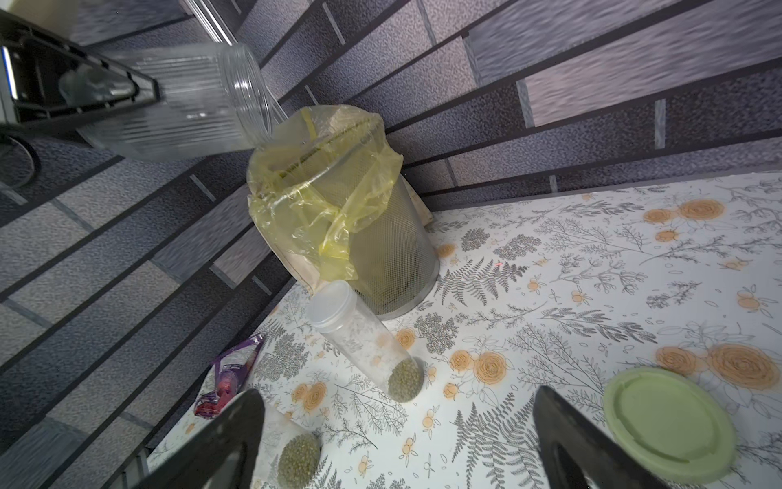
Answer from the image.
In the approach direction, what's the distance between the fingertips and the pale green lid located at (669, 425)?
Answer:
approx. 8.3cm
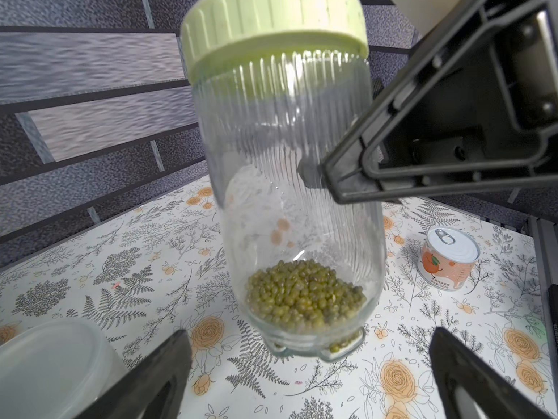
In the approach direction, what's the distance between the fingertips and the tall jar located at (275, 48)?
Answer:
approx. 2.9cm
